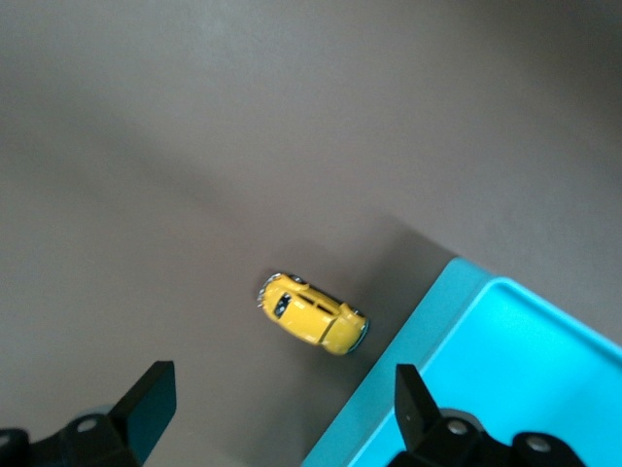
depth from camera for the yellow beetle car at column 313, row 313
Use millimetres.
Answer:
Looks like 357 millimetres.
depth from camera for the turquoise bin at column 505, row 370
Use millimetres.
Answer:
Looks like 399 millimetres.
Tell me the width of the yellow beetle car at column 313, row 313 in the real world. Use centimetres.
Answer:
It measures about 4.9 centimetres.
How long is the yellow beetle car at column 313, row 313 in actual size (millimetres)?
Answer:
I'd say 111 millimetres.
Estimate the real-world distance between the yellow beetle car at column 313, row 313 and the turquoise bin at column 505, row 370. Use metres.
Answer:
The distance is about 0.221 metres.
